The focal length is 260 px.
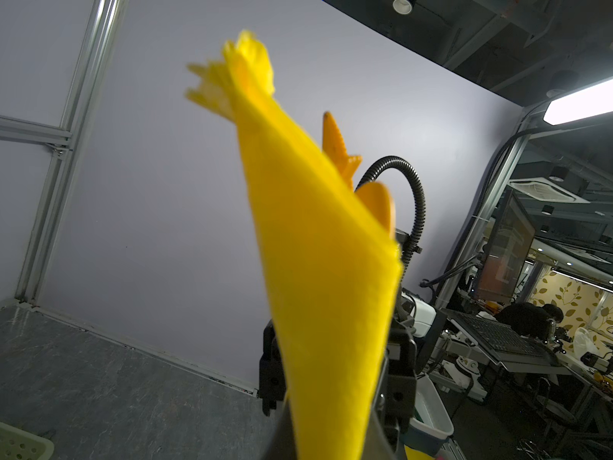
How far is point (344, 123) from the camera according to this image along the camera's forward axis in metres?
0.66

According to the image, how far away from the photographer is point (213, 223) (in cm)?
69.5

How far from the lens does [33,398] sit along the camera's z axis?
0.50 m

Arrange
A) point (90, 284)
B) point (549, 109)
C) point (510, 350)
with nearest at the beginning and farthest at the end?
point (549, 109) → point (510, 350) → point (90, 284)

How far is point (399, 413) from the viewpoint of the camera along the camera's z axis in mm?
163

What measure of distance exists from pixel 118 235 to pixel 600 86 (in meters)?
1.10

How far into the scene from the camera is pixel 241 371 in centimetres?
74.6

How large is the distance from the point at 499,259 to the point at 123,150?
37.34 inches

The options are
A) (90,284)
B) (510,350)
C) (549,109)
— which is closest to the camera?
(549,109)

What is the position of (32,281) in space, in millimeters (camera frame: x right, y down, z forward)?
(-699, 122, 705)

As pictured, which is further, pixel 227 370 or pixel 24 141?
pixel 227 370

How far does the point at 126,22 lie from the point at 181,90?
0.18 m

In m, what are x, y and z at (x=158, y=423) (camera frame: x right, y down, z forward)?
(-0.294, 0.361, 0.541)

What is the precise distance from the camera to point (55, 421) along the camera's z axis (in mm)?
481

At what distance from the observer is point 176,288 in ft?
2.35

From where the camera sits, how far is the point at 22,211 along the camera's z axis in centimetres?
63.6

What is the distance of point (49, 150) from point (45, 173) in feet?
0.17

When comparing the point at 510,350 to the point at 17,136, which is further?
the point at 510,350

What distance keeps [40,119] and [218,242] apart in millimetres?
441

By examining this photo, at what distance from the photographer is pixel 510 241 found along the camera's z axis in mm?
606

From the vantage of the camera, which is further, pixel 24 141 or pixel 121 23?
pixel 121 23

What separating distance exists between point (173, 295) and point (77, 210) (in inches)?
12.20

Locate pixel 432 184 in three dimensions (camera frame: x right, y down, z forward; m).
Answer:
(0.347, -0.116, 0.688)
